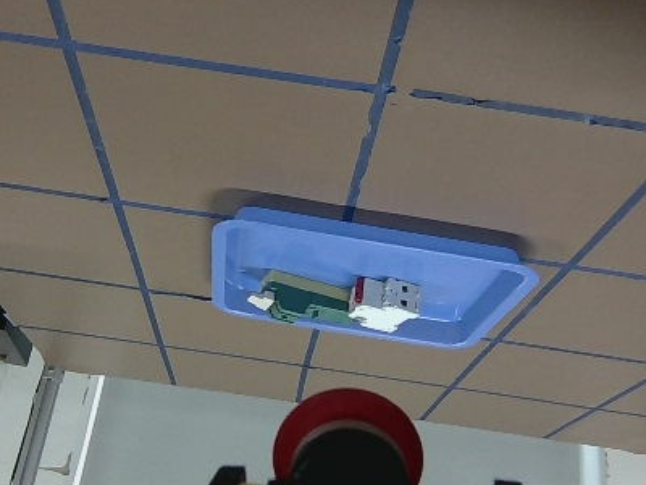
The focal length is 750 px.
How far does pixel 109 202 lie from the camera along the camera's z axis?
769 millimetres

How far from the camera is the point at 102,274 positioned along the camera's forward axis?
3.085ft

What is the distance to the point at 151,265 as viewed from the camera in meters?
0.902

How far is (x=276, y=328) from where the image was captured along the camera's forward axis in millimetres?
1053

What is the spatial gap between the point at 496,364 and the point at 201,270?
46.4 centimetres

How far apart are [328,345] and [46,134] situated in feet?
1.827

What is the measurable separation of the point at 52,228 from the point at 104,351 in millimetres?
460

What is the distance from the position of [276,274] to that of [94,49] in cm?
38.8

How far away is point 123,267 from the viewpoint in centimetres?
91.7

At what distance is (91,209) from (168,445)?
112.2 centimetres

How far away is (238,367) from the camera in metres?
1.247

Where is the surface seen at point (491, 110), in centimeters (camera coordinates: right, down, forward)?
(12.7, -9.9, 57.2)

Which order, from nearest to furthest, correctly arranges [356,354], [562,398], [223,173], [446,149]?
[446,149] → [223,173] → [356,354] → [562,398]

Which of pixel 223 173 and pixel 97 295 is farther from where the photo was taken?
pixel 97 295

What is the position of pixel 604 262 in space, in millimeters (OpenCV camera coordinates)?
(286, 21, 770)

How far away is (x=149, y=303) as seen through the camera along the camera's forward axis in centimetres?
102.0

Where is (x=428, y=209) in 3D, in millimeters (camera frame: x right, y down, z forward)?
(99, -31, 711)

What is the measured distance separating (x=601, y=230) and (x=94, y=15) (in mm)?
485

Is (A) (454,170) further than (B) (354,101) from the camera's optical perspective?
Yes

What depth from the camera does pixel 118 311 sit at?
3.481 feet

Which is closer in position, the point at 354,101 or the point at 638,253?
the point at 354,101

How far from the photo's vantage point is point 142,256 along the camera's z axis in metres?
0.879

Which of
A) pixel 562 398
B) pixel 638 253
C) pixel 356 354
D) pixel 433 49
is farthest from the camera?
pixel 562 398
